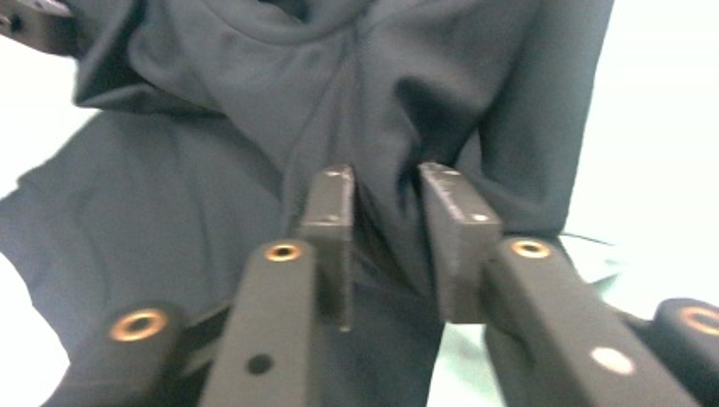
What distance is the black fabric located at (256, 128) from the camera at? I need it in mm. 141 millimetres.
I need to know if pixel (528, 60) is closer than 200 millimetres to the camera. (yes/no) Yes.
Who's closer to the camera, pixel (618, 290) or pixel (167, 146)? Pixel (618, 290).
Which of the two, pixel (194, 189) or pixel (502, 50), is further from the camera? Pixel (194, 189).
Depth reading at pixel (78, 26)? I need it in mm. 159 millimetres.
